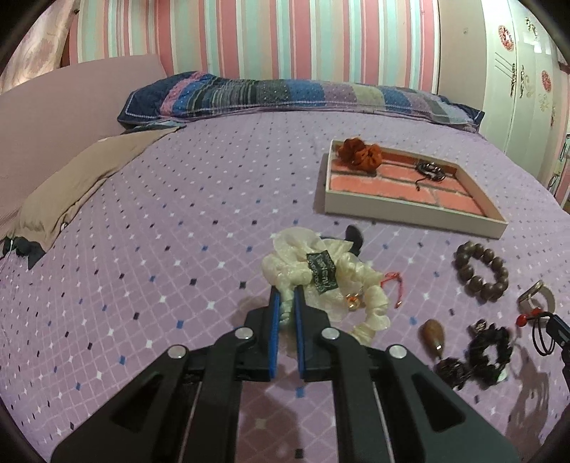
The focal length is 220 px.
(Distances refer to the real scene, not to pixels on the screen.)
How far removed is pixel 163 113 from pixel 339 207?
1.116 metres

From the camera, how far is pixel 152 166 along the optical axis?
18.90 inches

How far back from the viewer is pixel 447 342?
14.5cm

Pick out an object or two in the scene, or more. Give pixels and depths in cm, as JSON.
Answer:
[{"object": "cream scrunchie", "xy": [321, 281], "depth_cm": 13.0}, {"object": "tray", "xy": [413, 210], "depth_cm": 26.5}]

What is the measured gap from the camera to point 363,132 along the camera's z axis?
2.062 feet

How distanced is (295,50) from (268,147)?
4.270 ft

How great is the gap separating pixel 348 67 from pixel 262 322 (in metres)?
1.806

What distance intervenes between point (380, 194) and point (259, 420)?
0.349 metres

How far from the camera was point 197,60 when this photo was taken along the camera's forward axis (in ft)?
3.901

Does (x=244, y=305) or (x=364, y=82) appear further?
(x=364, y=82)

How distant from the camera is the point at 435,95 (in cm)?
116.2

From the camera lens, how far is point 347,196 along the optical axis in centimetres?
27.7

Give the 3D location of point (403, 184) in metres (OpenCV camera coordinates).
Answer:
(0.224, -0.093, 0.365)

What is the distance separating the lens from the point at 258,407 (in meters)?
0.122

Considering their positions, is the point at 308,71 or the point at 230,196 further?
the point at 308,71

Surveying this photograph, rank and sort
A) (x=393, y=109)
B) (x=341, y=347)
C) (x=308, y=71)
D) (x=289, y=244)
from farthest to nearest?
(x=308, y=71) > (x=393, y=109) > (x=289, y=244) > (x=341, y=347)

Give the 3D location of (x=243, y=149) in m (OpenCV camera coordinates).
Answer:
(-0.106, -0.214, 0.521)

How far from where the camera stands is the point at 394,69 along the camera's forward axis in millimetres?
1210
